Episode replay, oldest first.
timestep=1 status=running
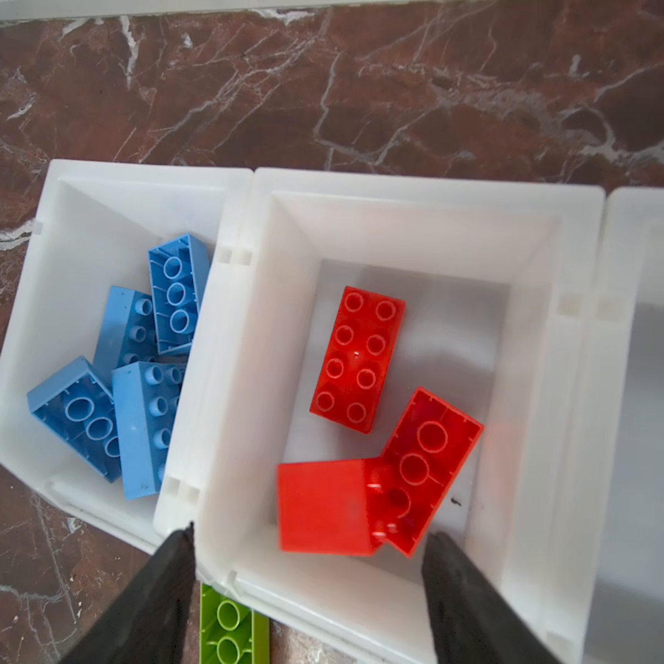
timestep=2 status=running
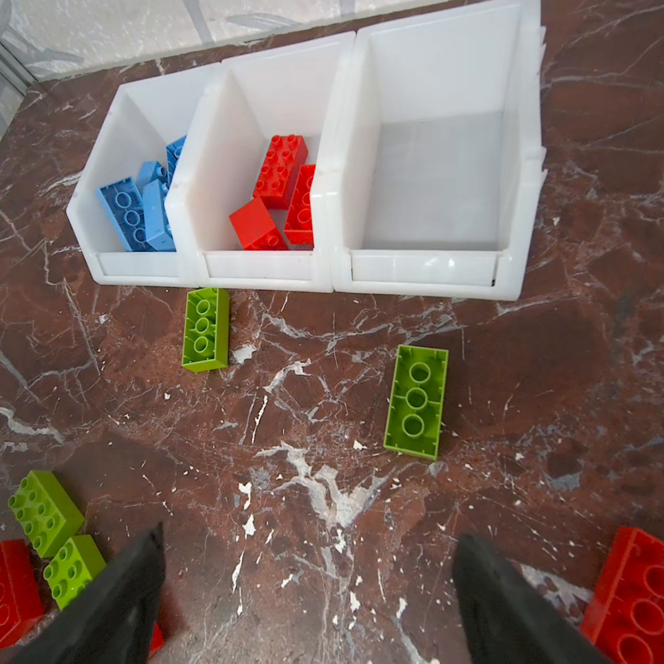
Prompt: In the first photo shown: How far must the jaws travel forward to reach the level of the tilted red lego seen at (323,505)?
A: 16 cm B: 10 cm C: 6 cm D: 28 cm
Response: C

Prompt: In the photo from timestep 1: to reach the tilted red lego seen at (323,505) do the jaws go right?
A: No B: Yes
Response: B

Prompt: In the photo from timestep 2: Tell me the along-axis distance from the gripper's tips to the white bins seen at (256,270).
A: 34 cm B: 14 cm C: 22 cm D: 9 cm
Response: C

